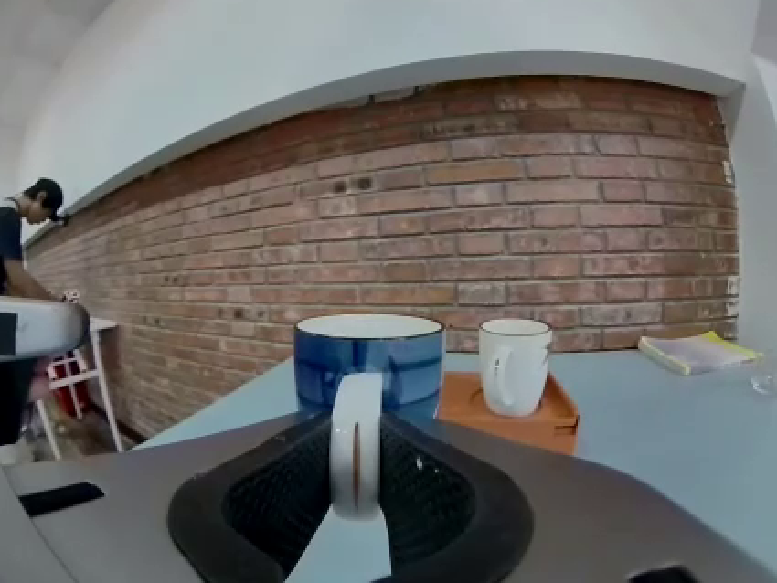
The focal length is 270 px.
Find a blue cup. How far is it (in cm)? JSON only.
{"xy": [403, 349], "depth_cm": 11.5}
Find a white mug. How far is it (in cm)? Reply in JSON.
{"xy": [512, 346], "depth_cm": 23.3}
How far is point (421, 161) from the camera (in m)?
0.639
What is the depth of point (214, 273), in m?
0.898
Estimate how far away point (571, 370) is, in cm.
45.7
